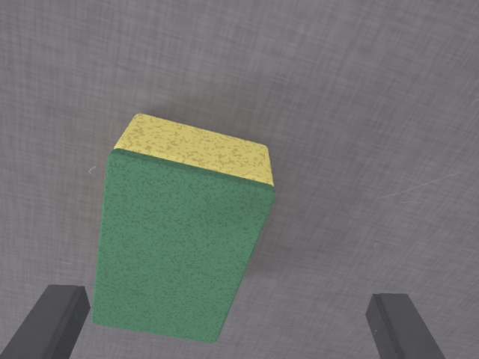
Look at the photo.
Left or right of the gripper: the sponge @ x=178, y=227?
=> Left.
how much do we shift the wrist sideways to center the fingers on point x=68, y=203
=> Left 3 in.
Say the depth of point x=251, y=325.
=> 8 in.
